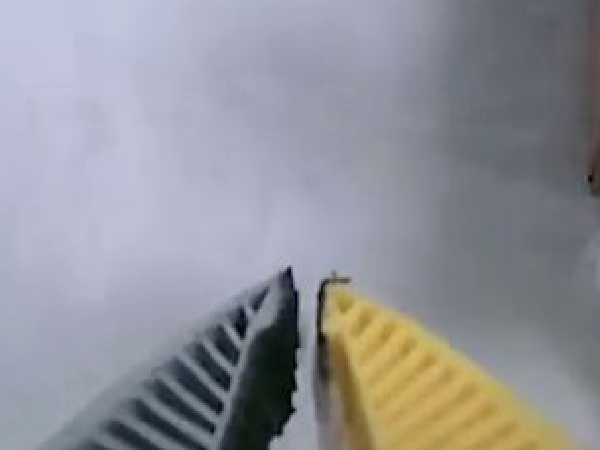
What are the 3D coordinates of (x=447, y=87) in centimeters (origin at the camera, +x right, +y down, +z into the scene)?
(3.1, -2.9, 18.4)

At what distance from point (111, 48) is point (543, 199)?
10.4 centimetres

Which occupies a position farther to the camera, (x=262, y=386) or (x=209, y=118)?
(x=209, y=118)

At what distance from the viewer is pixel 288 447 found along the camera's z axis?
168 mm

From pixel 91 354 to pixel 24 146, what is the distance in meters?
0.051

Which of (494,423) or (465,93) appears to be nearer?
(494,423)

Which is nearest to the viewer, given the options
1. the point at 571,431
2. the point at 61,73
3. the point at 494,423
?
the point at 494,423

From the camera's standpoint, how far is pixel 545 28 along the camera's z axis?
18.4 centimetres

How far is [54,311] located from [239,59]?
0.066m

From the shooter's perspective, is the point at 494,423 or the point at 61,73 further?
the point at 61,73

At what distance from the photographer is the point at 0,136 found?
0.668ft

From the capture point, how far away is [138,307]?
183mm

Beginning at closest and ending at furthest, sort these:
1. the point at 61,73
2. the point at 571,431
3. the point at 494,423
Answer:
the point at 494,423 < the point at 571,431 < the point at 61,73

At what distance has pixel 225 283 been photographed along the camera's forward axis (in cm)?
18.1

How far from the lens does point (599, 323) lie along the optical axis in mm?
163

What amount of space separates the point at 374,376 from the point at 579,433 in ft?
0.203

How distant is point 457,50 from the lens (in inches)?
7.34

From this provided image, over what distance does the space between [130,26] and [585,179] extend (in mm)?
108

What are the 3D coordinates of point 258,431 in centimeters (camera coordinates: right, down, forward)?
(-0.5, 2.4, 10.8)

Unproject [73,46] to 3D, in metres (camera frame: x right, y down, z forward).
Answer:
(-0.053, -0.042, 0.208)

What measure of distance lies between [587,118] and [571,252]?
1.12 inches

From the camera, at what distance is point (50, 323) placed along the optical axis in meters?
0.186

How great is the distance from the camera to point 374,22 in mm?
193
